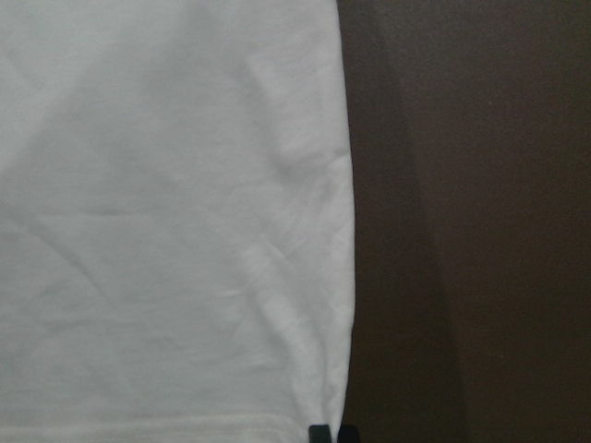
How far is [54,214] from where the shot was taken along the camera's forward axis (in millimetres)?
197

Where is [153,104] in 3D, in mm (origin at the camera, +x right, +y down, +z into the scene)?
(-64, -52, 190)

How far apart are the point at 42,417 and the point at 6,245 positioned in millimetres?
82

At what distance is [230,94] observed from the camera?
0.612ft

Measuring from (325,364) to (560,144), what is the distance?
12.9cm

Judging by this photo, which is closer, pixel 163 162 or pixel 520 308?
pixel 520 308

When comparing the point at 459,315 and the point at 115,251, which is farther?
the point at 115,251

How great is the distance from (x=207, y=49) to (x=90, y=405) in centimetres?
16.9

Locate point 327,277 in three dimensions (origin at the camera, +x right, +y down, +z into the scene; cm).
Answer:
(1.3, 2.4, 17.8)

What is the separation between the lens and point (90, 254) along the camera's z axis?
19.5 centimetres

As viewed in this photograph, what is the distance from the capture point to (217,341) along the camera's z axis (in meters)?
0.19

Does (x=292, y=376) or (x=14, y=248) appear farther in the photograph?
(x=14, y=248)

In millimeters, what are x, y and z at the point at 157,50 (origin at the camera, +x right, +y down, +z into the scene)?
(-62, -76, 190)

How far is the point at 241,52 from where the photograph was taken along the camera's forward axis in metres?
0.19

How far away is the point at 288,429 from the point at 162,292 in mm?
81

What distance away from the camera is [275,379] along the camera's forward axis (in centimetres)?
18.3

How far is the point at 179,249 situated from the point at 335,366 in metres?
0.08

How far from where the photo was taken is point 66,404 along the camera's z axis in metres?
0.20

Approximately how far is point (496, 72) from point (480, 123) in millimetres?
21

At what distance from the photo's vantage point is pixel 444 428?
17.3 centimetres

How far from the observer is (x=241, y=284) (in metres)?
0.18
